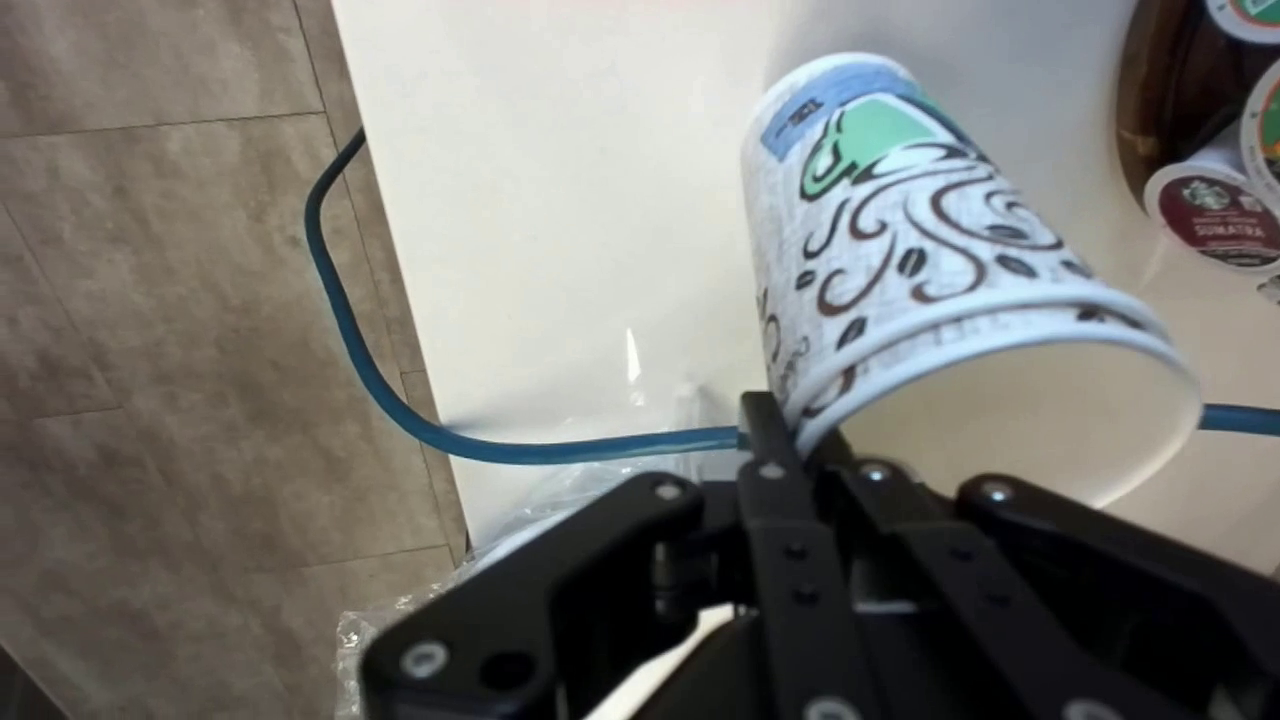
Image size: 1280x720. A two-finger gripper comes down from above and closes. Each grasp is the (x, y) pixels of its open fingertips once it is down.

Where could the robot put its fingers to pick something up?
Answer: [[594, 380], [599, 467]]

